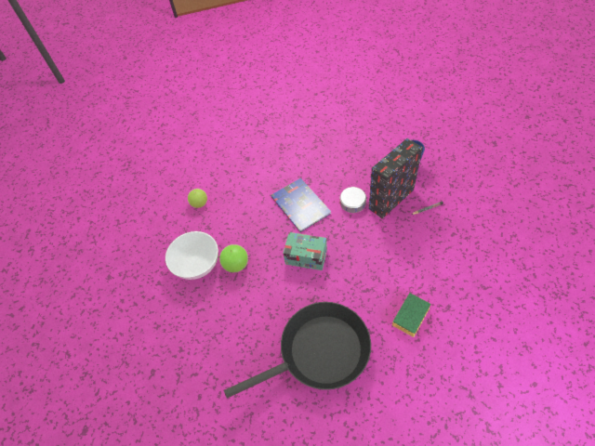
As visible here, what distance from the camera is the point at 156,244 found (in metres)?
1.527

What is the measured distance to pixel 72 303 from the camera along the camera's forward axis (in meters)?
1.432

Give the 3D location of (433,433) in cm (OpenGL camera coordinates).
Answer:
(33.1, -51.2, -115.4)

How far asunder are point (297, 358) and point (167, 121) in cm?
107.5

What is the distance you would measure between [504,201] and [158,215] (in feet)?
3.712

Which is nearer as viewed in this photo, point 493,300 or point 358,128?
point 493,300

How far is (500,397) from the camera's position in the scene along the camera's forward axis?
1.188 metres

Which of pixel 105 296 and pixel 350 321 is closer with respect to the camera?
pixel 350 321

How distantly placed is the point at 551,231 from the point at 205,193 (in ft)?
3.590

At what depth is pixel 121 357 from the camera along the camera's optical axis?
1325 mm

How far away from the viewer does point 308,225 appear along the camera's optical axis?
1510 millimetres

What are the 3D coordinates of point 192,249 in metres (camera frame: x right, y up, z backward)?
(-0.329, -0.083, -1.492)

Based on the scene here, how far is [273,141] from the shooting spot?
174.1 centimetres

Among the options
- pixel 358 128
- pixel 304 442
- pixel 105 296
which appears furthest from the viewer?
pixel 358 128

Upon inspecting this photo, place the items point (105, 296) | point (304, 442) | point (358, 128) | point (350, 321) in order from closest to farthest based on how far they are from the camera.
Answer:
point (304, 442) → point (350, 321) → point (105, 296) → point (358, 128)

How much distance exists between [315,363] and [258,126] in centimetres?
92.7

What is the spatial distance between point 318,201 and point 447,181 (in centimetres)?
43.6

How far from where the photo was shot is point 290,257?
1.406 meters

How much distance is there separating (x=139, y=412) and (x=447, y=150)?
1264 mm

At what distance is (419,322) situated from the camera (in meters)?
1.280

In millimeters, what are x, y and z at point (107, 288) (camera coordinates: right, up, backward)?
(-582, -201, -1452)

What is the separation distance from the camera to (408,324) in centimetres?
127.9
